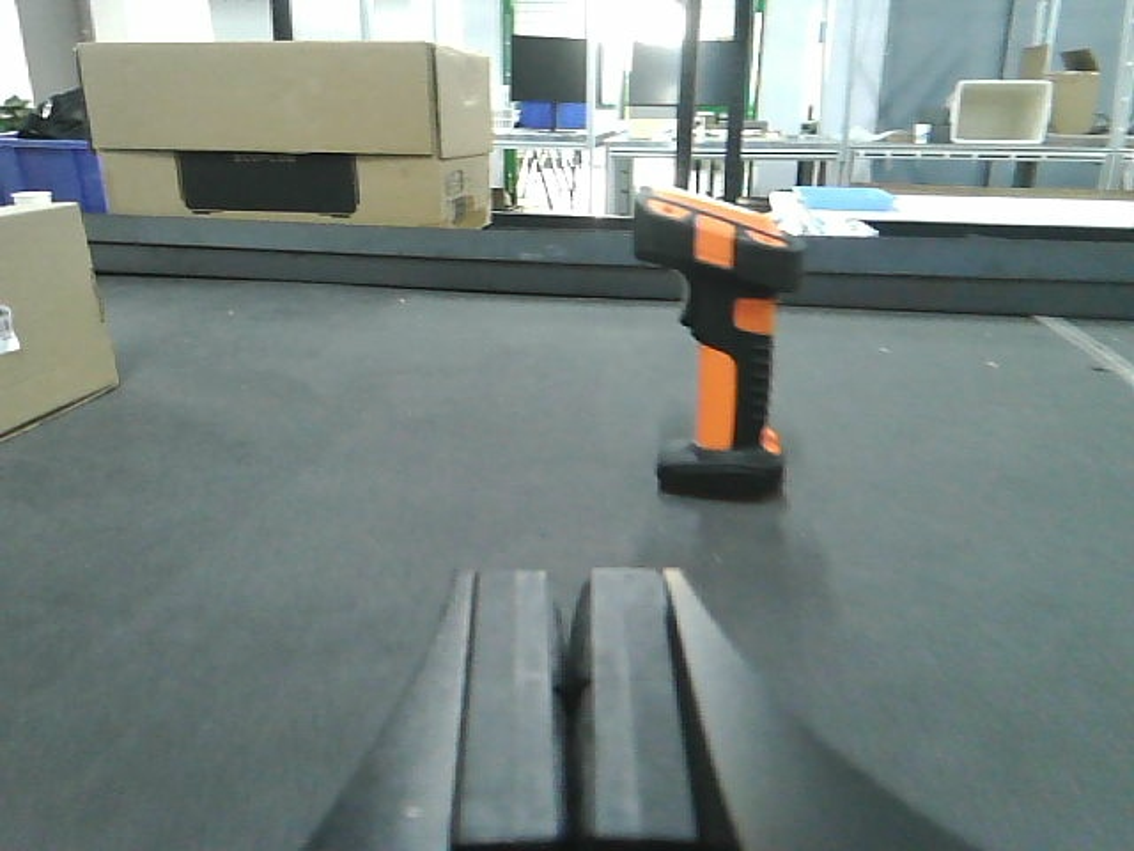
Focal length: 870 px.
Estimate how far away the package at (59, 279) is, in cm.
67.6
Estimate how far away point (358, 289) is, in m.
1.13
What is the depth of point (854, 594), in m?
0.45
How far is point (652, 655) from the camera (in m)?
0.10
